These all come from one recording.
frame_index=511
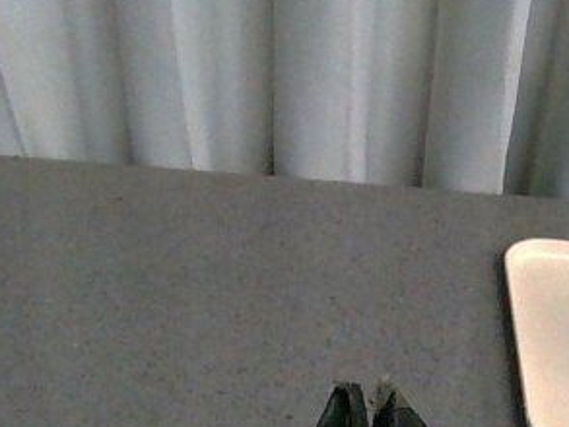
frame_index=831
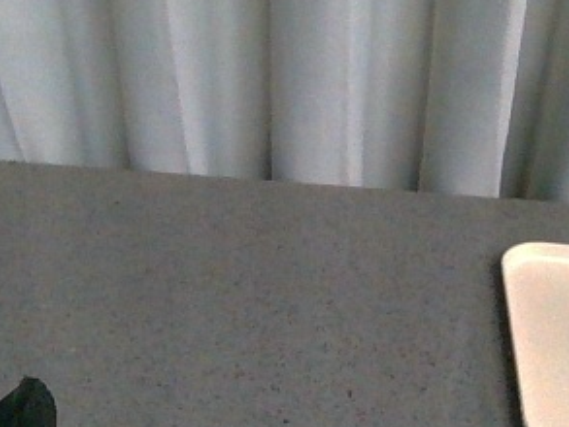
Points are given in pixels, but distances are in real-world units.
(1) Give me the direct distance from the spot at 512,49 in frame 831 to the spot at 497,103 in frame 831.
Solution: approx. 4.5 cm
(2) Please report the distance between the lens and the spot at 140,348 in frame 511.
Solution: approx. 47.2 cm
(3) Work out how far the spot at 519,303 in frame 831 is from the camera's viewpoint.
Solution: approx. 52.3 cm
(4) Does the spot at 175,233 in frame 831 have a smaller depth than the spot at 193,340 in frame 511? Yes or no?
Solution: no
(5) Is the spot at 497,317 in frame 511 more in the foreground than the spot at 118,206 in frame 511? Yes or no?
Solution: yes
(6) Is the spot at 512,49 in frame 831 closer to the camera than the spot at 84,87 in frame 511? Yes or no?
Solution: yes
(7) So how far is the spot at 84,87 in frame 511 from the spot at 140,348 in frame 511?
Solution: approx. 30.5 cm
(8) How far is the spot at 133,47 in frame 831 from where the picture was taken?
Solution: approx. 63.2 cm
